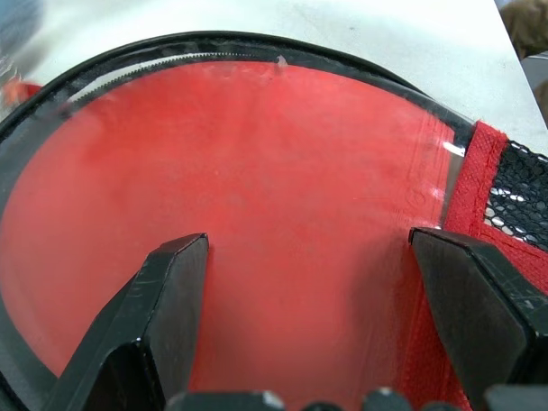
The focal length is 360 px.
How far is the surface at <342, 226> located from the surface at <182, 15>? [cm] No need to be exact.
Close to 16 centimetres.
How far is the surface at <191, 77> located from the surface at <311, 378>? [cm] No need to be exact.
Close to 12 centimetres.
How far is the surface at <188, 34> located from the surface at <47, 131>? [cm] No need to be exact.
Close to 7 centimetres.
